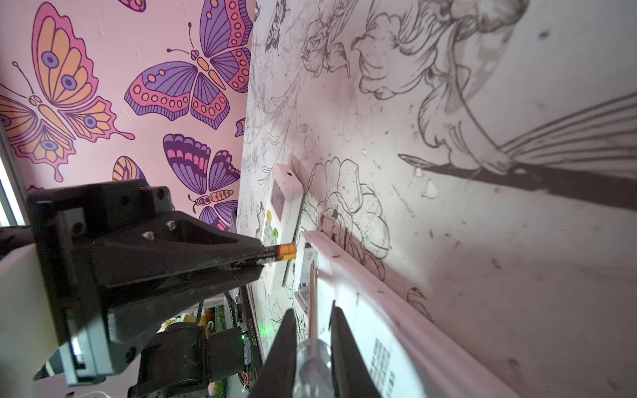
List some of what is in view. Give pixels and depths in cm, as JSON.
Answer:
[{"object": "screwdriver", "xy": [312, 362], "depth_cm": 6.9}]

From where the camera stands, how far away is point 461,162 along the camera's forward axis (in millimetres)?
86

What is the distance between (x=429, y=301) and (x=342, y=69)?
0.461ft

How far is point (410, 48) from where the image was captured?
10.6 centimetres

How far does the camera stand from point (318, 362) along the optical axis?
0.226 ft

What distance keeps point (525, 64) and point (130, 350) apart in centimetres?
21.8

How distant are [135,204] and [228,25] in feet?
1.361

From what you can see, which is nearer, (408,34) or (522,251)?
(522,251)

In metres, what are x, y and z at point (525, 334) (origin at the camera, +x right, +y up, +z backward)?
(0.066, -0.041, -0.069)

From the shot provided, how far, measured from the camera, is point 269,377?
2.42 inches

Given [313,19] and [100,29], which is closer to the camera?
[313,19]

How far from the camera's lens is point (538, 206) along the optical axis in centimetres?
6.6

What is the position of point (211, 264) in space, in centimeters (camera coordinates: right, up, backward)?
(-5.7, -3.7, -12.7)

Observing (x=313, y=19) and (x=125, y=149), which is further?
(x=125, y=149)

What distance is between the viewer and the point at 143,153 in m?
0.461

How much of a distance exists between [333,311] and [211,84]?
49.4 cm

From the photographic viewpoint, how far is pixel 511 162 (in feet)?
0.237

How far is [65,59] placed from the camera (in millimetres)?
359
